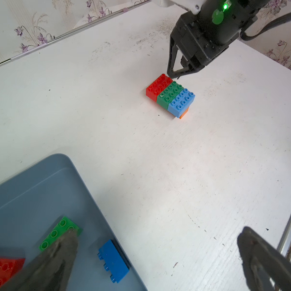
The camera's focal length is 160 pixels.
To line the gripper up with the tray located at (x=5, y=201), it needs to move 25.8 centimeters left.
Projected onto the approach axis, the distance from the fingertips to the tray located at (x=5, y=201) comes to 14.0 centimeters.
